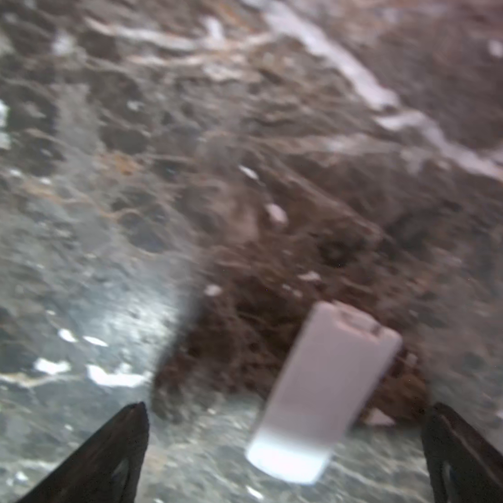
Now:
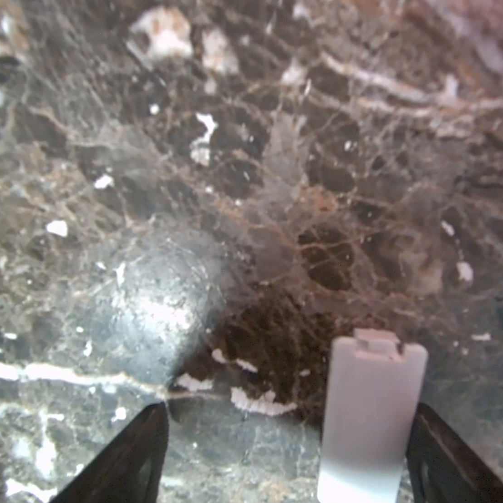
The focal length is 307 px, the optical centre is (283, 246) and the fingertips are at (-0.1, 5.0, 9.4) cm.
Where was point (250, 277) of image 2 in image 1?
[75, 253]
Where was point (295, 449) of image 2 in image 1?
[162, 417]
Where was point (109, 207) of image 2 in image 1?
out of view
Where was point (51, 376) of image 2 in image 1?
out of view
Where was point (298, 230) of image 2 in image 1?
[108, 198]
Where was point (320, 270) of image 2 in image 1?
[139, 235]
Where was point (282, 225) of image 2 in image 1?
[92, 196]
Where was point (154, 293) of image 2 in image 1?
out of view
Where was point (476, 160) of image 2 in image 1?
[258, 99]
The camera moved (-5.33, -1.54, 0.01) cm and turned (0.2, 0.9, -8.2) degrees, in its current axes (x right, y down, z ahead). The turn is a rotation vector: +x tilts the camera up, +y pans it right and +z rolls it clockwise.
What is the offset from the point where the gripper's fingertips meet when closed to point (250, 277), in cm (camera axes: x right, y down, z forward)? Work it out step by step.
Same point in image 1: (75, 253)
Lens distortion: small
With the camera's turn undone = (75, 253) rotated by (-0.2, -0.9, 8.2) degrees = (69, 224)
Shift in x = 69 - 250 = -181 px
Pixels from centre = 69 - 283 = -214 px
Depth = (focal length * move right - pixels from centre * move ahead) / shift = (307 * (-5.33) - (-214) * 0.01) / (-181) = (-1636.31 - (-2.14)) / (-181) = -1634.17 / (-181) = 9.0 cm
Right of the camera = (x - centre x) * depth / focal length = (250 - 283) * 9.0 / 307 = -1.0 cm
Down from the camera = (y - centre y) * depth / focal length = (277 - 246) * 9.0 / 307 = 0.9 cm
Offset = (right, down, depth) - fingertips = (-1.0, 0.9, 9.0) - (-0.1, 5.0, 9.4) = (-0.9, -4.1, -0.4) cm
Between the fingers? no
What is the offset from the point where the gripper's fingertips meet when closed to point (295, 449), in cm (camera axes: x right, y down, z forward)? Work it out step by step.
Same point in image 1: (162, 417)
Lens distortion: small
With the camera's turn undone = (162, 417) rotated by (-0.2, -0.9, 8.2) degrees = (133, 400)
Shift in x = 133 - 295 = -162 px
Pixels from centre = 133 - 283 = -150 px
Depth = (focal length * move right - pixels from centre * move ahead) / shift = (307 * (-5.33) - (-150) * 0.01) / (-162) = (-1636.31 - (-1.5)) / (-162) = -1634.81 / (-162) = 10.1 cm
Right of the camera: about 0.4 cm
Down from the camera: about 6.3 cm
Offset = (right, down, depth) - fingertips = (0.4, 6.3, 10.1) - (-0.1, 5.0, 9.4) = (0.5, 1.3, 0.7) cm
Between the fingers? maybe
